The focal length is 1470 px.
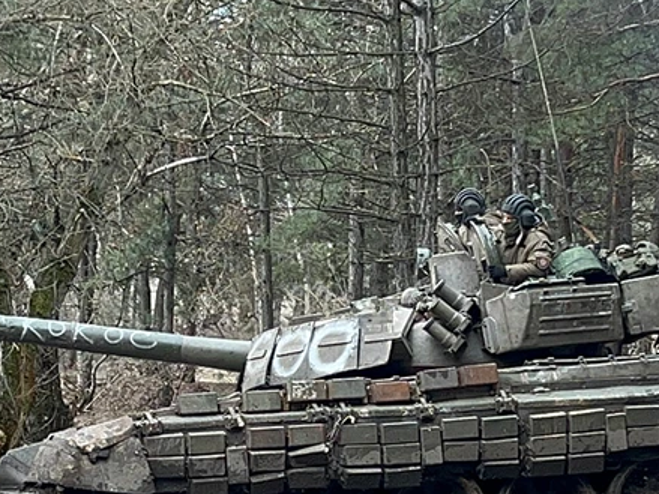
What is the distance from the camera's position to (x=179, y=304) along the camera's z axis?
88.9 ft

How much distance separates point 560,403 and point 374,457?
1478 mm

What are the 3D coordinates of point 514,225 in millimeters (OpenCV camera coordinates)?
(1521, -171, 12244)

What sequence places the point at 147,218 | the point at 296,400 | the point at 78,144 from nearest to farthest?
the point at 296,400
the point at 78,144
the point at 147,218

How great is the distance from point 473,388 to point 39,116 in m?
6.04

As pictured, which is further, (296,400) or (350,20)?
(350,20)

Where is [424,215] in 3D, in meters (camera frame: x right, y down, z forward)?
(1.05, -0.35, 16.56)

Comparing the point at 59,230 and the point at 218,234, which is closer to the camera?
the point at 59,230

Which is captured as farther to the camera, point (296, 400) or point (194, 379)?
point (194, 379)

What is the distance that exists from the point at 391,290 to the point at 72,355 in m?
4.77

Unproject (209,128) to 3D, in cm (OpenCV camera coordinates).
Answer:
(-120, -118, 1477)

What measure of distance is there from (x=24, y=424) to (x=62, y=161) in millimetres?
2469

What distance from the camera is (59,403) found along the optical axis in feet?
45.9

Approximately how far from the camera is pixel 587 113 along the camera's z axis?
1739 centimetres

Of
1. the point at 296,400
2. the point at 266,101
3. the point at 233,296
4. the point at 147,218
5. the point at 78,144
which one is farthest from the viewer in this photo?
the point at 233,296

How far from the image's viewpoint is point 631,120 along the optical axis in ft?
61.1

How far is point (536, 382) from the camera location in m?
11.4

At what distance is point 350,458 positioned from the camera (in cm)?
1102

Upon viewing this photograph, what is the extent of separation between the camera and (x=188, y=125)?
49.9 feet

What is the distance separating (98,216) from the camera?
13.9 metres

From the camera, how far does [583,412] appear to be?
11171 mm

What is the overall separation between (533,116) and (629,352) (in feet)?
17.8

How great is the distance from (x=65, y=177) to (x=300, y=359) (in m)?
3.50
